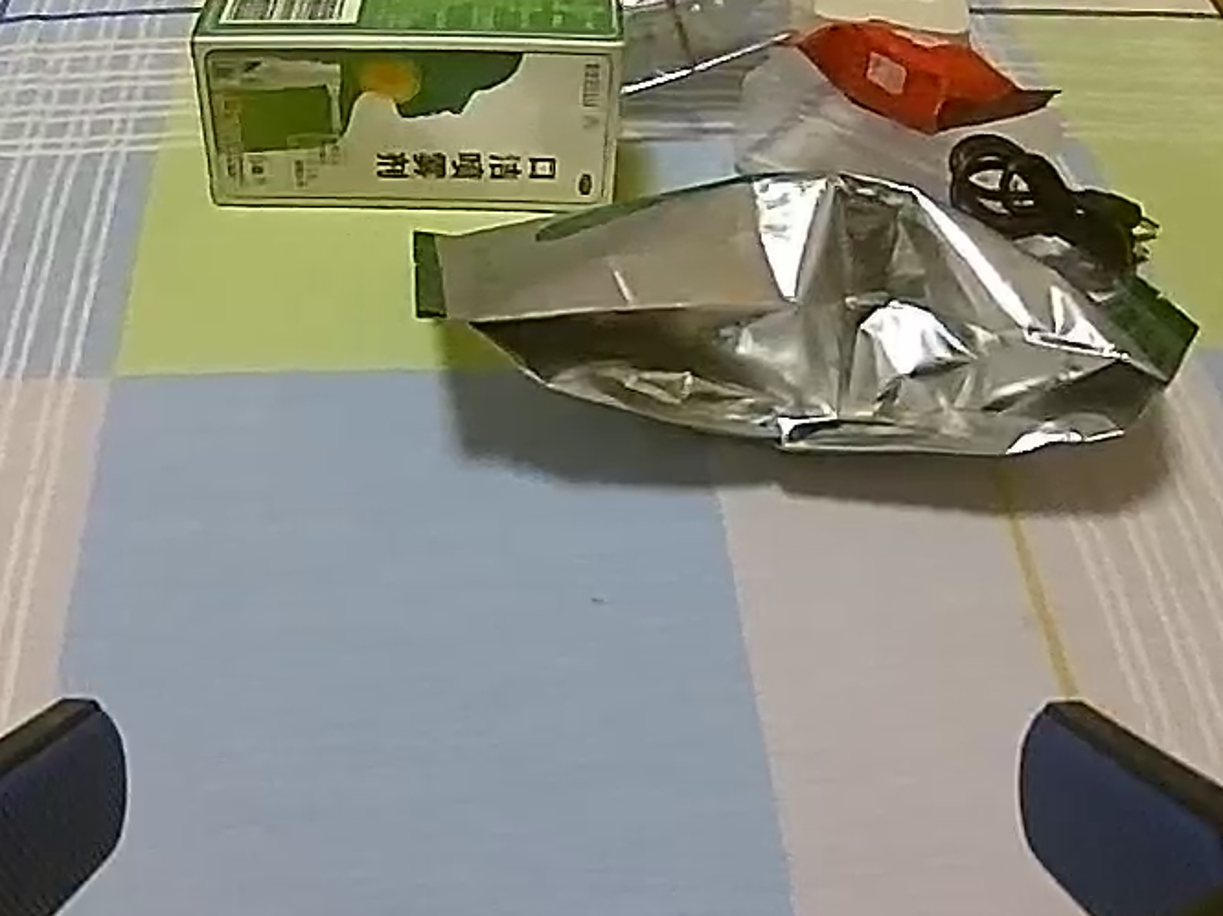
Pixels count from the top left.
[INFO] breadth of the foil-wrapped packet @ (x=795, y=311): 6 cm.
